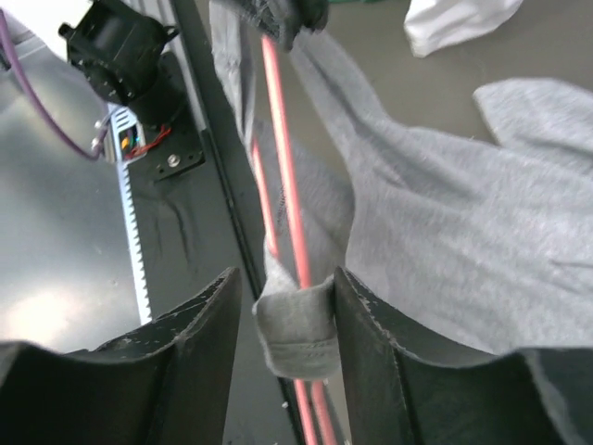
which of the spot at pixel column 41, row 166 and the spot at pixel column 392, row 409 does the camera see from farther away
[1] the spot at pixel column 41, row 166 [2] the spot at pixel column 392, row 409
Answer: [1]
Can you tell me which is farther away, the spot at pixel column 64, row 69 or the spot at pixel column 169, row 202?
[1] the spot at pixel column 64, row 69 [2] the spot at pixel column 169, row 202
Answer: [1]
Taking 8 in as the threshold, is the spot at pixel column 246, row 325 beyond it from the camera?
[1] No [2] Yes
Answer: [2]
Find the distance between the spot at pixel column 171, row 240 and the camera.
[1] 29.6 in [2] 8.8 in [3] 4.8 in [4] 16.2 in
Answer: [4]
